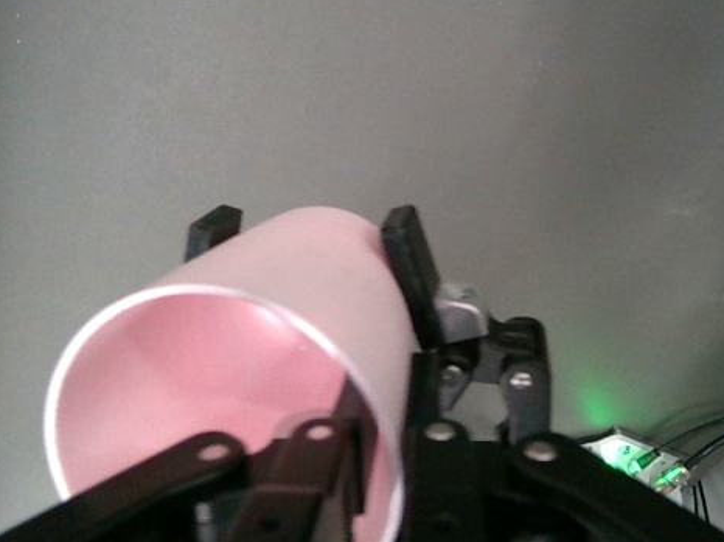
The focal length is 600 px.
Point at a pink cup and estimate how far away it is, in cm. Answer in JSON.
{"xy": [254, 323], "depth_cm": 20.2}
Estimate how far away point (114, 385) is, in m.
0.15
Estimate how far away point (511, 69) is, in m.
0.53
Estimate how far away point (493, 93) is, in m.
0.54
